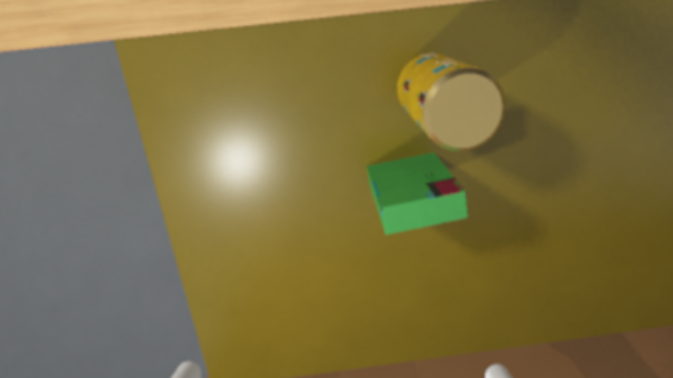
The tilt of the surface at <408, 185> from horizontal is 90°.
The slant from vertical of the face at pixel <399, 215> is 90°.
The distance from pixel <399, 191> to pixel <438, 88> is 10.7 cm.
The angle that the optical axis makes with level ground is 68°.
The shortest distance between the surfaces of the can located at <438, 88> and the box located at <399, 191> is 3.8 cm.
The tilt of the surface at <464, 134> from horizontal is 0°.
